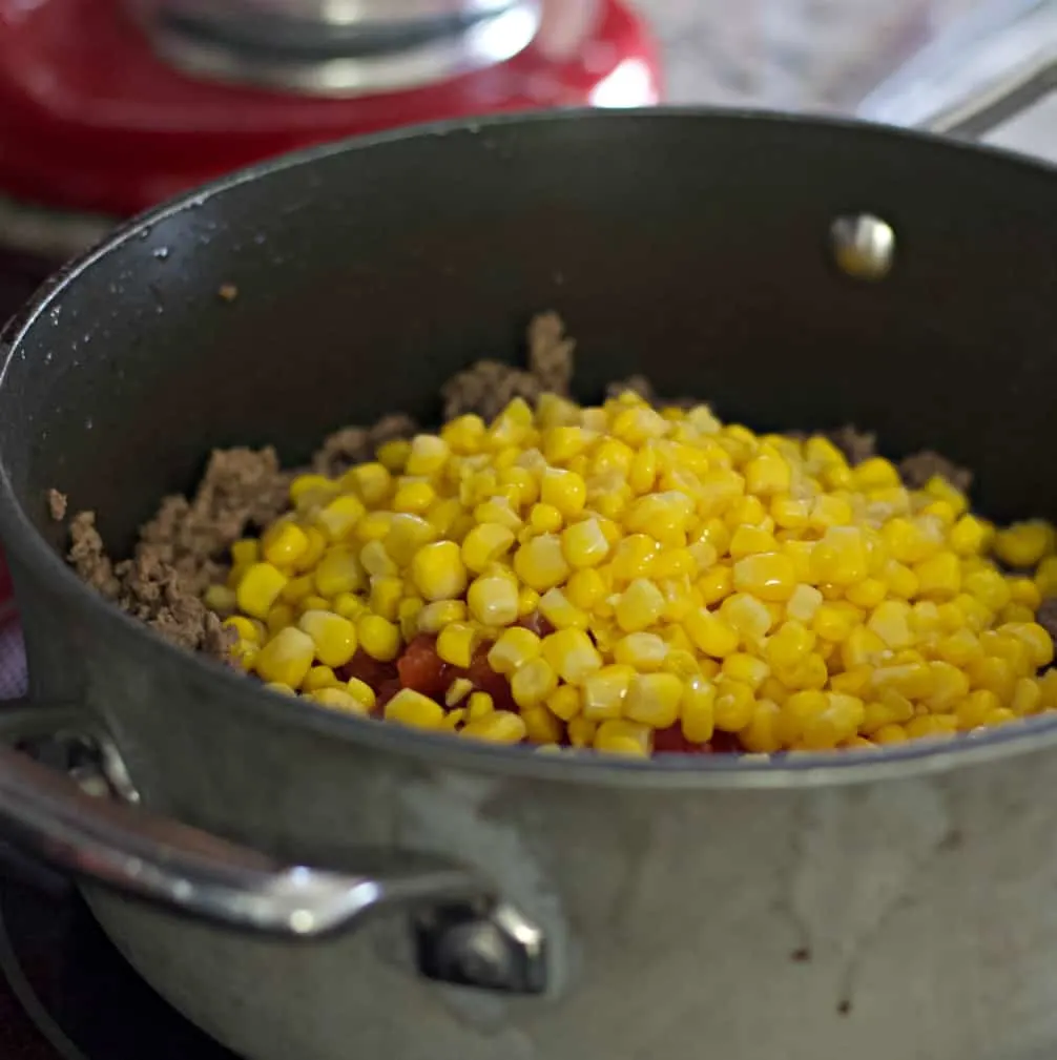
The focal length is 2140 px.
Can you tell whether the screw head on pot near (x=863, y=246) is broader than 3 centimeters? No.
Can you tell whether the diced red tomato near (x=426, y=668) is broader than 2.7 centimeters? No.
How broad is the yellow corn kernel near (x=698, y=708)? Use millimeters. Looks like 6 millimeters.
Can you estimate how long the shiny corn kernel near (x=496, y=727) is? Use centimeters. It's 1.1 centimeters long.
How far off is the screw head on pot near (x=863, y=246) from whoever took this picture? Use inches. Approximately 16.5 inches.
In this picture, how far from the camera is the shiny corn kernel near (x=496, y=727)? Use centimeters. 35.2 centimeters or so.
